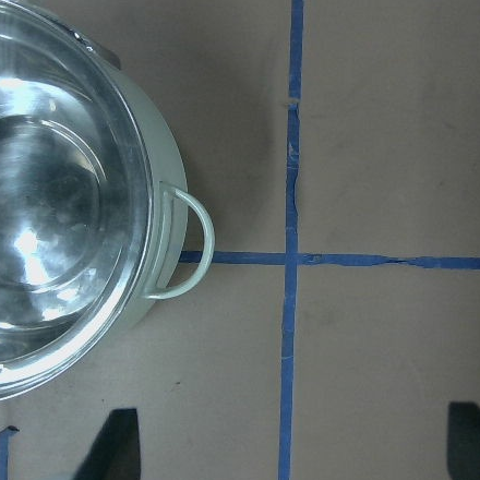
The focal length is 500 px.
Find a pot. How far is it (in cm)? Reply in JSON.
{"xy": [45, 198], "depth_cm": 37.0}
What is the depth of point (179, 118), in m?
0.419
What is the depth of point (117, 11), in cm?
41.7
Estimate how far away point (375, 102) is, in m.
0.415
